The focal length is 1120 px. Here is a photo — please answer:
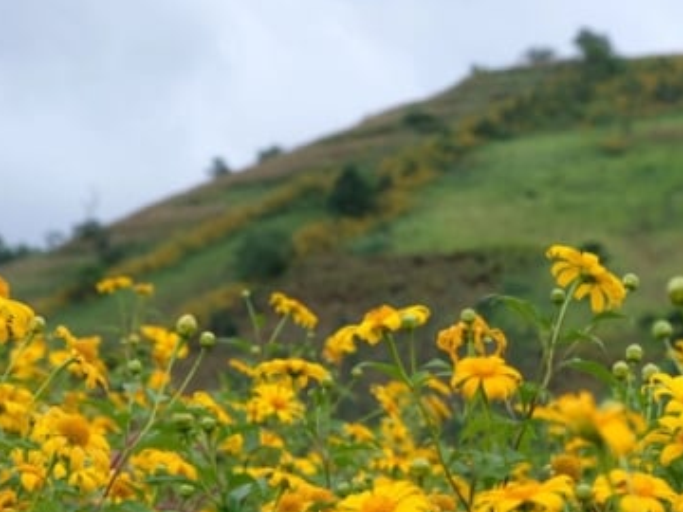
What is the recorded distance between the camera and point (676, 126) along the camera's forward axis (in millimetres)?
27144

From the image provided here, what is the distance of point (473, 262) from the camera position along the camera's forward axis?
18.6 meters

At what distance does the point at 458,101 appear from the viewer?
128 ft

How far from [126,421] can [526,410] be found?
1.83 feet

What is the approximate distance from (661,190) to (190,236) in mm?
10627

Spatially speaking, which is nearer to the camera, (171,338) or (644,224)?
(171,338)

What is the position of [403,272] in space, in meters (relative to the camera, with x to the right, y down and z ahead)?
(1.00, 0.26, 18.16)

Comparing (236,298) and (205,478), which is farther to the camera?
(236,298)

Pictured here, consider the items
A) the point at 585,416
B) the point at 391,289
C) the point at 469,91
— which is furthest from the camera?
the point at 469,91

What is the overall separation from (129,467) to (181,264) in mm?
22212

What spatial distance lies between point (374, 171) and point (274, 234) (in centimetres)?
697

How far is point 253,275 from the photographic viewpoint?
66.0 feet

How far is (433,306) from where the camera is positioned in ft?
43.9

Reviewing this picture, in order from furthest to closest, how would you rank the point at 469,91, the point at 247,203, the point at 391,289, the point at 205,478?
1. the point at 469,91
2. the point at 247,203
3. the point at 391,289
4. the point at 205,478

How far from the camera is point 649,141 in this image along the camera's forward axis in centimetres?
2591

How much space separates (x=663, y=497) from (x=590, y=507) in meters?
0.26

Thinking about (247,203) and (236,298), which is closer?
(236,298)

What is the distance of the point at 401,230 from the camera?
2175 centimetres

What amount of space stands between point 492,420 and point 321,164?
3137 cm

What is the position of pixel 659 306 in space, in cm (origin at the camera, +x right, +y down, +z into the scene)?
(435, 69, 1507)

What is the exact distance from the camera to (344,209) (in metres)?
23.7

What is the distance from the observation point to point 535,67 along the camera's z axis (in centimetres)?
4243

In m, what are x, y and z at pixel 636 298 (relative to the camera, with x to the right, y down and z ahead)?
(4.25, 0.61, 15.88)
